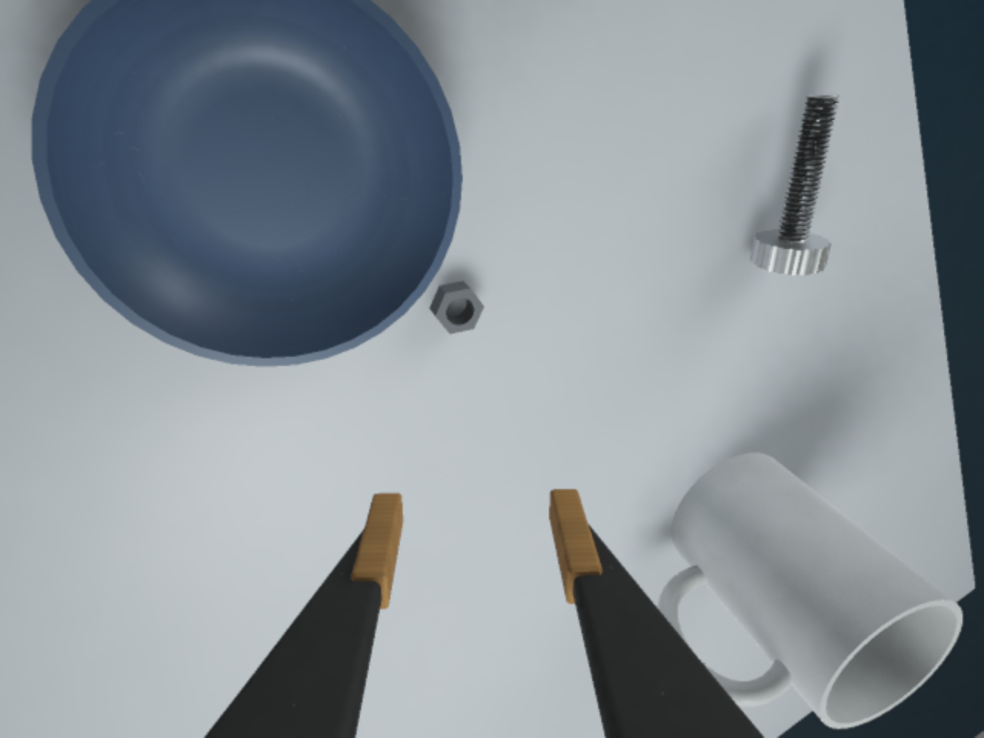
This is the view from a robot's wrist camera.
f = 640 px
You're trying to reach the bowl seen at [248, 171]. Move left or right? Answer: left
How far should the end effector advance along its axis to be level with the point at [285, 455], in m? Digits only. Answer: 0.106
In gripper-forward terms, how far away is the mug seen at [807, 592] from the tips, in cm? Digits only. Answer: 10.2
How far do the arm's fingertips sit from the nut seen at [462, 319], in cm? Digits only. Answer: 11.6
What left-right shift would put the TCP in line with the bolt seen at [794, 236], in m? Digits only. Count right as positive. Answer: +0.128
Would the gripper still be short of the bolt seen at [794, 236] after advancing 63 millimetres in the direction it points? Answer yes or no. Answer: yes
